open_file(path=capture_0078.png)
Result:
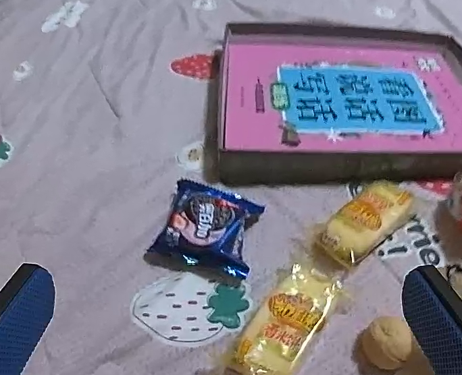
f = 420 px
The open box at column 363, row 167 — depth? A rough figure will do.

Looks like 35 cm.

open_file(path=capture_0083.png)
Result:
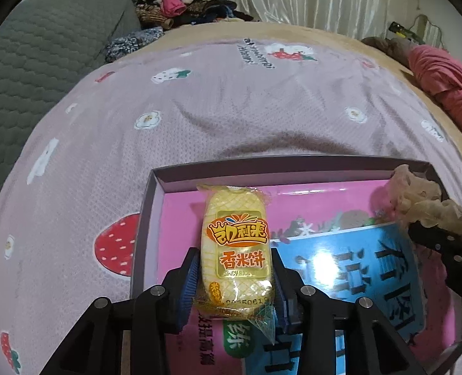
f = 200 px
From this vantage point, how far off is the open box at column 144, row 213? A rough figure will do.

It's 13 cm away.

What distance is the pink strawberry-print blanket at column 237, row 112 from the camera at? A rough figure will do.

That's 21 cm.

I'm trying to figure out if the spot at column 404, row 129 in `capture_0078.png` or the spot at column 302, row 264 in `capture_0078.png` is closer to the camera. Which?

The spot at column 302, row 264 in `capture_0078.png` is nearer.

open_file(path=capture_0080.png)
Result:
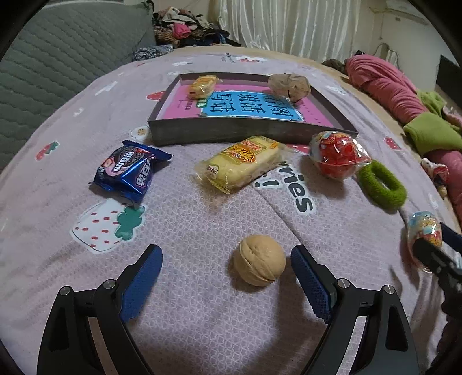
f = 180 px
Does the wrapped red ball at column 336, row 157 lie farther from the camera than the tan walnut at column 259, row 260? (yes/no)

yes

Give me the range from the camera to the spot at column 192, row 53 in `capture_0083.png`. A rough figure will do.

It's about 38 cm away.

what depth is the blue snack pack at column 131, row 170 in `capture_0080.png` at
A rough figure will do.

It's about 14 cm away.

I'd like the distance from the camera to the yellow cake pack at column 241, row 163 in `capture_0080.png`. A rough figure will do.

15 cm.

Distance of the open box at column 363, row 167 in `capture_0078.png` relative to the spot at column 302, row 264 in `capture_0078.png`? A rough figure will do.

My estimate is 11 cm.

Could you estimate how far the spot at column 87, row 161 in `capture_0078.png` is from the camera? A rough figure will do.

36 cm from the camera.

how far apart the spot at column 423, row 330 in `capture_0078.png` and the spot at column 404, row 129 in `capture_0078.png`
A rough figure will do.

It's about 34 cm.

